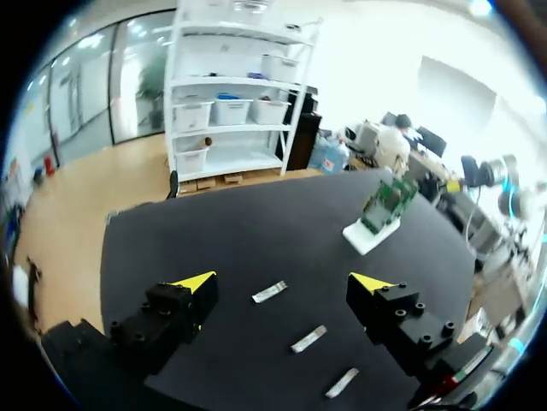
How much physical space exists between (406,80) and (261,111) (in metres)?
3.023

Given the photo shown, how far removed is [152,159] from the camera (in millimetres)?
1773

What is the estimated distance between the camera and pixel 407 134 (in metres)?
2.035

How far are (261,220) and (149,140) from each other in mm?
2901

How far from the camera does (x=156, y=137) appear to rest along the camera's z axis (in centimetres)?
223.1

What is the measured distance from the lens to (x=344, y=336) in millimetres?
222

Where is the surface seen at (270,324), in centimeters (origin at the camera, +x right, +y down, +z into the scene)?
(-1.7, 16.9, 22.5)

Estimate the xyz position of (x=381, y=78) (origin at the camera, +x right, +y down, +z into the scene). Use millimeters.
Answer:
(1713, -2249, 2118)

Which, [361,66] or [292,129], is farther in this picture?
[361,66]

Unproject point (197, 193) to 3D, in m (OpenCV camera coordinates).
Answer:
(-0.204, -0.038, 0.402)

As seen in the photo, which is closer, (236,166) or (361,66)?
(236,166)

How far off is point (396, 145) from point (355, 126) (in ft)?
3.560

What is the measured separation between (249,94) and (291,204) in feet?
5.519

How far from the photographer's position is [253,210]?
0.405m

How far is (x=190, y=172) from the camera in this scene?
4.588 ft

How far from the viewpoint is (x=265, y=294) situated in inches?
10.19

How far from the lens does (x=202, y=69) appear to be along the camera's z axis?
1.178 m

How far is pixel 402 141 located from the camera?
175.7cm

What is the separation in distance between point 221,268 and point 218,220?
0.371 ft

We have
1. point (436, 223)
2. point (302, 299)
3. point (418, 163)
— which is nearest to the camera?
point (302, 299)

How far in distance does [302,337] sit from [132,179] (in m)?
2.140

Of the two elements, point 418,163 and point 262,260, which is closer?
point 262,260

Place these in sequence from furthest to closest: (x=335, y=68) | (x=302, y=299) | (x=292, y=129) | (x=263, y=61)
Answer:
(x=335, y=68)
(x=292, y=129)
(x=263, y=61)
(x=302, y=299)
